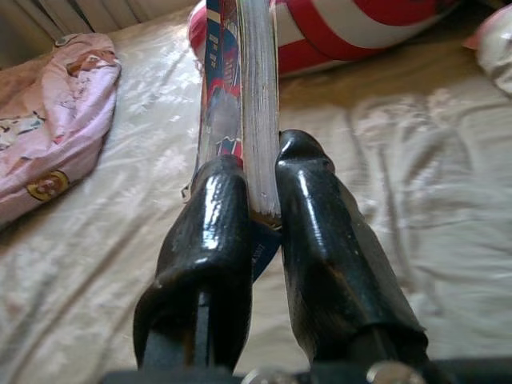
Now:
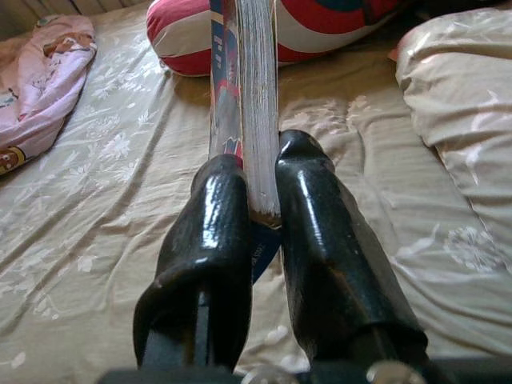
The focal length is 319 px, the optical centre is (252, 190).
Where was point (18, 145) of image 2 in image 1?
[61, 168]
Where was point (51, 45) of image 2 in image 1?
[75, 63]
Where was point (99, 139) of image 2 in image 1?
[148, 156]
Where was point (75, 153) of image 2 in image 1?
[123, 173]
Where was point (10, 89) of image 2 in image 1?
[34, 112]
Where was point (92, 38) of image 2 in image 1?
[114, 55]
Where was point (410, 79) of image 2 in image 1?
[509, 65]
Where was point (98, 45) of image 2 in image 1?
[122, 61]
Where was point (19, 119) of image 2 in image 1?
[56, 141]
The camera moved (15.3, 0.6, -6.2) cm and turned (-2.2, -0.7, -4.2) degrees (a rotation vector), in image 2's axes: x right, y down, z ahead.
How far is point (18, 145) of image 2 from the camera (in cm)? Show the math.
Same point in image 1: (61, 168)
Lens distortion: small
With the camera's turn undone = (61, 168) rotated by (2.2, 0.7, 4.2) degrees = (68, 142)
Shift in x = 68 - 18 = 50 px
Pixels from centre = 68 - 252 = -184 px
Depth = (focal length × move right - pixels from centre × move ahead) / shift = (319 × 15.3 - (-184) × (-6.2)) / 50 = (4880.7 - 1140.8) / 50 = 3739.9 / 50 = 74.8 cm
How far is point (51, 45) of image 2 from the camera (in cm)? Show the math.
Same point in image 1: (75, 63)
Lens distortion: small
With the camera's turn undone = (75, 63) rotated by (2.2, 0.7, 4.2) degrees = (87, 37)
Shift in x = 87 - 51 = 36 px
Pixels from centre = 87 - 252 = -165 px
Depth = (focal length × move right - pixels from centre × move ahead) / shift = (319 × 15.3 - (-165) × (-6.2)) / 36 = (4880.7 - 1023) / 36 = 3857.7 / 36 = 107.2 cm
